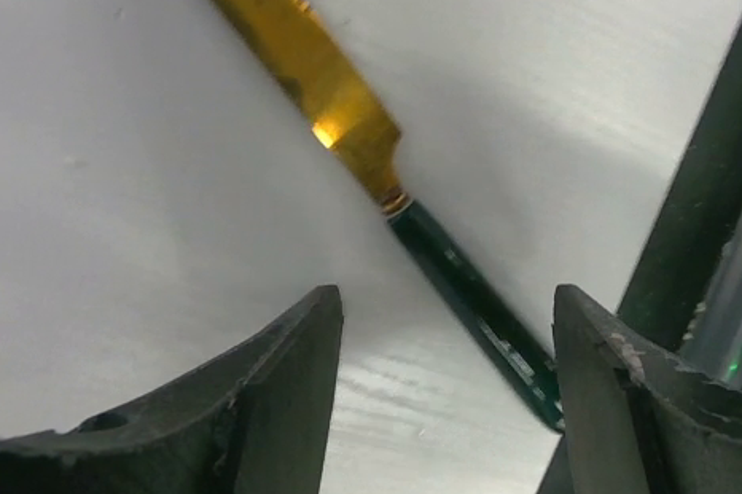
The dark green handle at x=484, y=321 lies to the gripper's right.
The distance between the lens and the gold blade at x=260, y=2 is 129 millimetres.
With respect to the gripper tips, the lateral displacement of the gold blade at x=260, y=2 is 38 millimetres to the left.
